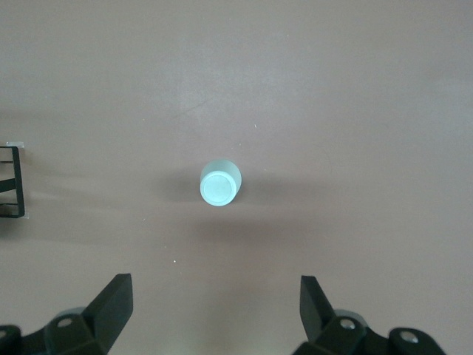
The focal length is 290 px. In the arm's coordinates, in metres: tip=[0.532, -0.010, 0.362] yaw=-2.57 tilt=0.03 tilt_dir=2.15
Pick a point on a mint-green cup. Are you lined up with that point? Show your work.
Mint-green cup: at (220, 185)
Where the gripper would land: (229, 191)
Error right in the picture: about -0.014 m
Error up in the picture: about 0.010 m
Picture right, in the arm's axes = (cos(yaw), sin(yaw)) = (cos(-2.57), sin(-2.57)) = (-0.841, -0.541)
Picture up, in the arm's axes = (-sin(yaw), cos(yaw)) = (0.541, -0.841)
Move = error right * picture right + error up * picture up = -0.014 * (-0.841, -0.541) + 0.010 * (0.541, -0.841) = (0.017, -0.001) m
Target = tip + move = (0.532, -0.010) + (0.017, -0.001) = (0.549, -0.011) m
Distance to move = sqrt(0.017^2 + (-0.001)^2) = 0.017 m
Lined up (within 0.02 m)? 0.017 < 0.02, so yes
